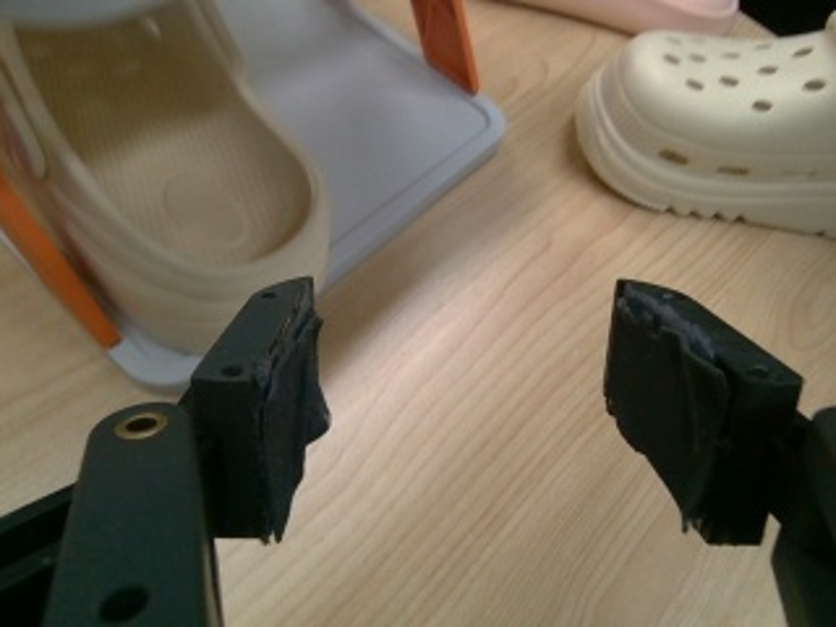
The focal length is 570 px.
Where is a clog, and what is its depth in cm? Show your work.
Location: (173, 189)
Opposite edges: (35, 205), (242, 79)
Apparent size = √((242 - 35)² + (205 - 79)²) = 242 px
Physical size ≈ 8.7 cm
Depth = focal length × physical size / apparent size = 570 × 8.7 / 242 = 20.5 cm
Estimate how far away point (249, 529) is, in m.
0.078
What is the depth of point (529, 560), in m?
0.219
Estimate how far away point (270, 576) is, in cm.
19.9
